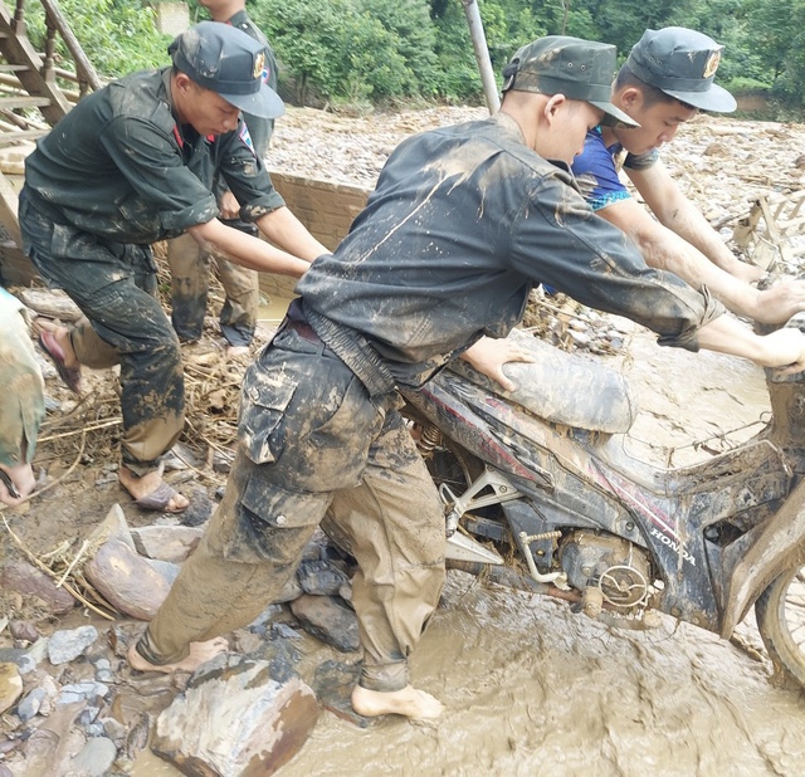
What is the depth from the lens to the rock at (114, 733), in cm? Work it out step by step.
Edges: (99, 720), (125, 742)
Real size across the view ≈ 10.9 cm
Size in the image = √((125 - 99)² + (742 - 720)²) = 34 px
Focal length ≈ 770 px
Distance from the camera = focal length × real size / size in the image = 770 × 10.9 / 34 = 246.9 cm
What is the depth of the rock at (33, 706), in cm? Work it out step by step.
Edges: (46, 690), (18, 718)
Real size across the view ≈ 12.5 cm
Size in the image = √((46 - 18)² + (718 - 690)²) = 40 px
Distance from the camera = focal length × real size / size in the image = 770 × 12.5 / 40 = 240.6 cm
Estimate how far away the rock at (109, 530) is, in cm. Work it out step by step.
Edges: (88, 539), (133, 539)
Real size across the view ≈ 17.6 cm
Size in the image = 133 - 88 = 45 px
Distance from the camera = focal length × real size / size in the image = 770 × 17.6 / 45 = 301.2 cm
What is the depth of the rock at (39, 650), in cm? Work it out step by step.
Edges: (39, 638), (39, 663)
Real size across the view ≈ 8.8 cm
Size in the image = 663 - 638 = 25 px
Distance from the camera = focal length × real size / size in the image = 770 × 8.8 / 25 = 271.0 cm
